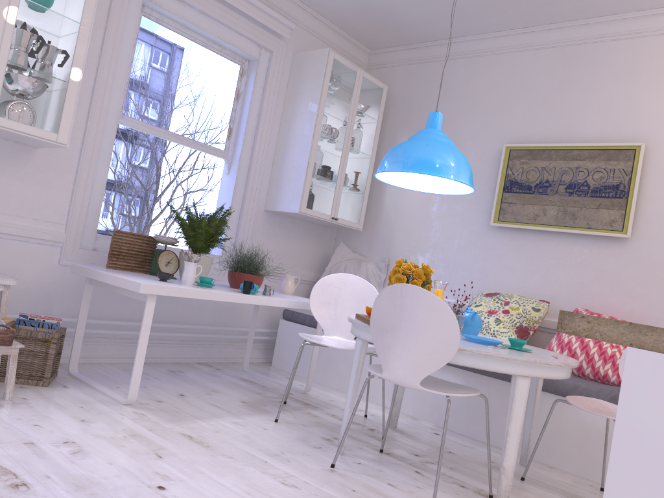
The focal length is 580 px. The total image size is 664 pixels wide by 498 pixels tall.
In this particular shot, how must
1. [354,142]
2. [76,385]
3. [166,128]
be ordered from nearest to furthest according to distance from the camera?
1. [76,385]
2. [166,128]
3. [354,142]

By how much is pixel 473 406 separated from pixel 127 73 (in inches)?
119

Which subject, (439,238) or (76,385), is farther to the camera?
(439,238)

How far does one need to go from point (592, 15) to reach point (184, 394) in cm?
371

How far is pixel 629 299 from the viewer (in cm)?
372

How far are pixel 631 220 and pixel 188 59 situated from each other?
10.6 feet

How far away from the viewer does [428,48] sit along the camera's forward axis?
499 cm

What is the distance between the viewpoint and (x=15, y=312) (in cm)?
332

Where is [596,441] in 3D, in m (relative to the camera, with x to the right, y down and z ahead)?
(1.40, 1.02, 3.04)

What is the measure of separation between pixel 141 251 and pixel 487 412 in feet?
7.33

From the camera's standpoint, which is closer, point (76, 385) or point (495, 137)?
point (76, 385)

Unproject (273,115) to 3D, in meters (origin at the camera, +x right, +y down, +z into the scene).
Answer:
(-0.47, -1.07, 4.62)

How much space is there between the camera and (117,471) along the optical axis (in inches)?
80.6

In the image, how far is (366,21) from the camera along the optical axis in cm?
477

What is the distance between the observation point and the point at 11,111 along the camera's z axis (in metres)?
2.83

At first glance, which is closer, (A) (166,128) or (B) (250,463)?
(B) (250,463)

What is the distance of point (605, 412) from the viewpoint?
2.59m

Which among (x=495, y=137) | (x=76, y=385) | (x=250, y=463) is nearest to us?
(x=250, y=463)

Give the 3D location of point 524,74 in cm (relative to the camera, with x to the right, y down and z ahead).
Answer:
(148, -134, 442)

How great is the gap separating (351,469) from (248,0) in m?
3.31

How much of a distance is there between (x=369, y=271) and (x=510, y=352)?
8.32 ft

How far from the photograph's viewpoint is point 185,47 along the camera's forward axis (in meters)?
4.13

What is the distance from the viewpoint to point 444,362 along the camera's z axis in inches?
89.6
